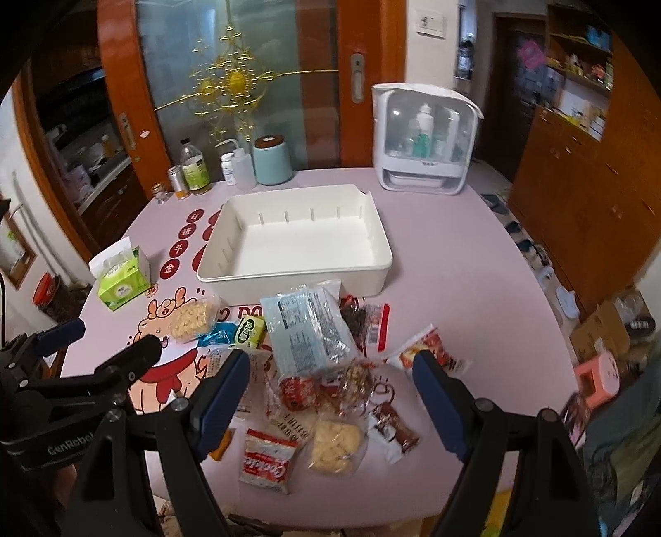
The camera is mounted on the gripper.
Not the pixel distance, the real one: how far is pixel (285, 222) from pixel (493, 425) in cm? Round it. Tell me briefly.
Looks like 57 cm.

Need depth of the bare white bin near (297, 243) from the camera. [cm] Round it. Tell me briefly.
53 cm or so.

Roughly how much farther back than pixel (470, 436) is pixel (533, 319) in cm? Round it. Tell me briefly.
About 32 cm further away.

